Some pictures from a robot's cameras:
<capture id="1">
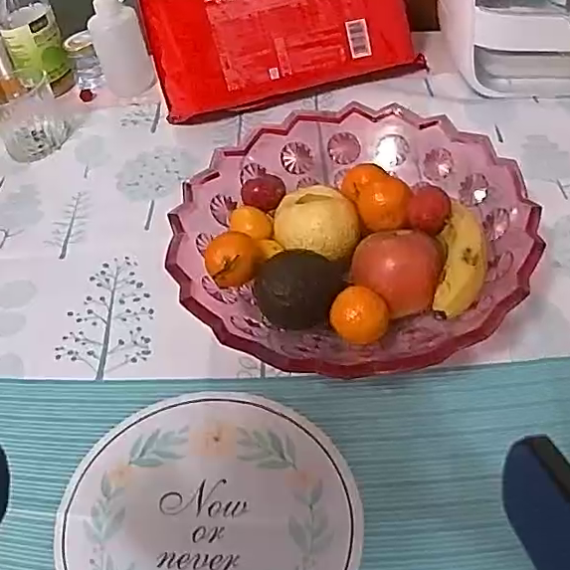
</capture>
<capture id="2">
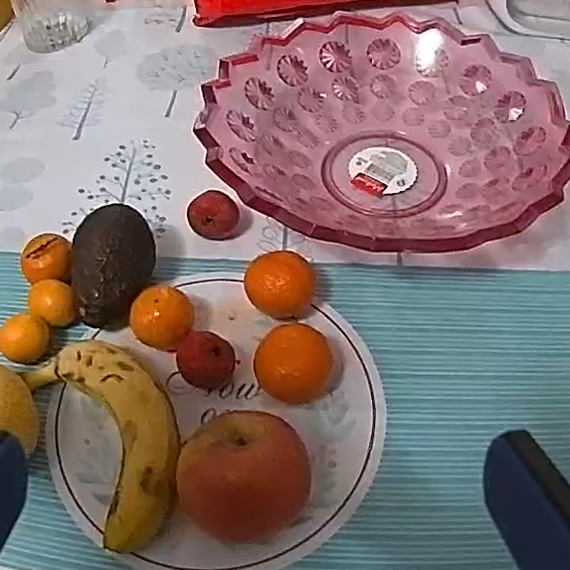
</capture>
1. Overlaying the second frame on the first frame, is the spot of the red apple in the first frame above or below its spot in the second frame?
above
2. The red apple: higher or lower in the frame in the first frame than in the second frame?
higher
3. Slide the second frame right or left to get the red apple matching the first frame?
right
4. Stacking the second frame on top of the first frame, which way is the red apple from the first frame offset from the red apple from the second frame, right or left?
right
